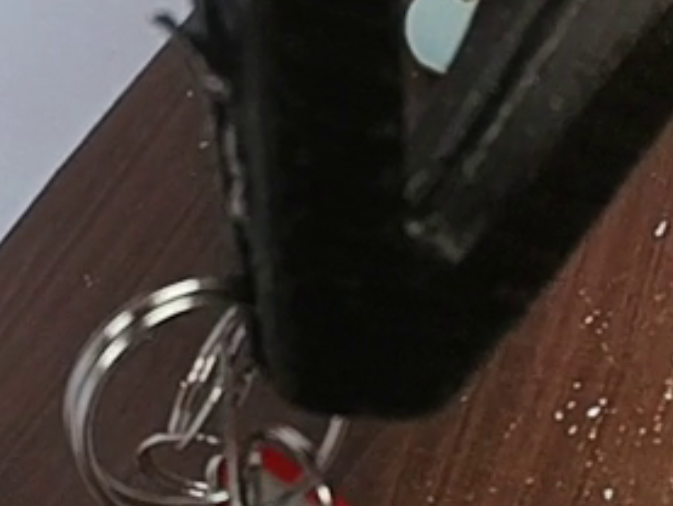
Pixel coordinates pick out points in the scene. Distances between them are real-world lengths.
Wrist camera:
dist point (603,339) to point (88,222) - 16.3 in
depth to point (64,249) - 24.0 in
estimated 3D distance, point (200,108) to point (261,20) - 24.9 in
